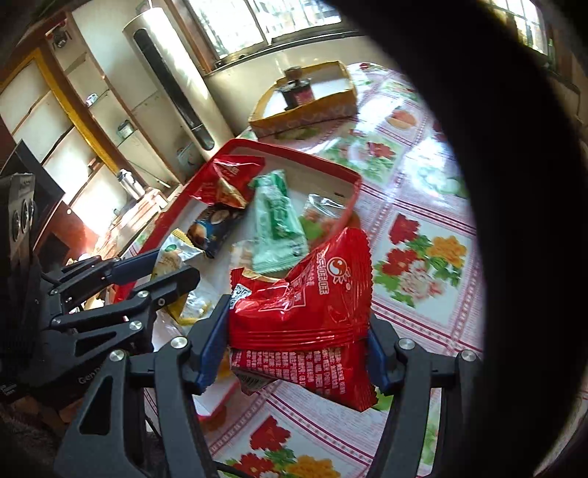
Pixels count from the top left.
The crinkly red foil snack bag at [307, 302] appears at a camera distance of 8 centimetres.
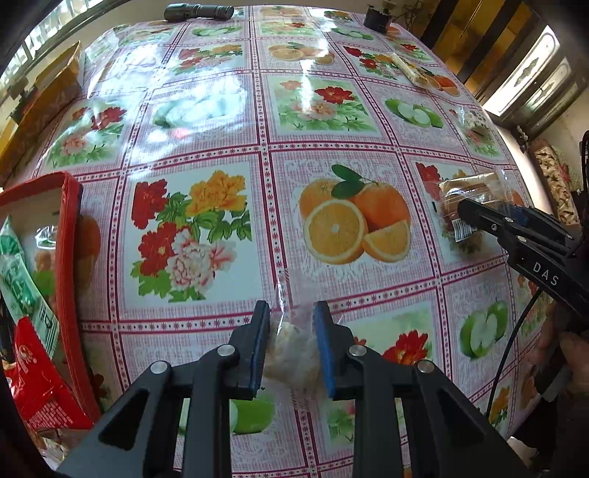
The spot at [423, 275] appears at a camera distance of 15 centimetres.
